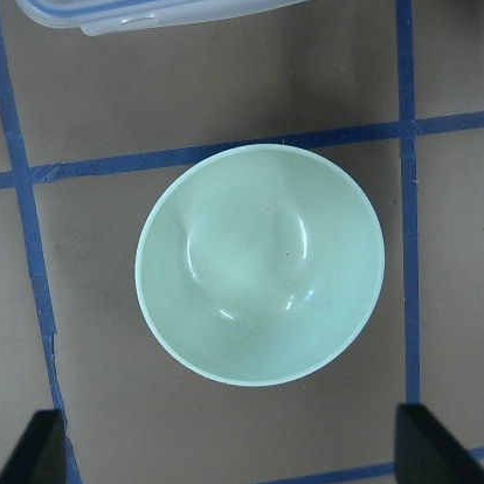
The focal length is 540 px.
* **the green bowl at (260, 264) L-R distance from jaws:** right: 1.4 in
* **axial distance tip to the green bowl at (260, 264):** 7.4 in
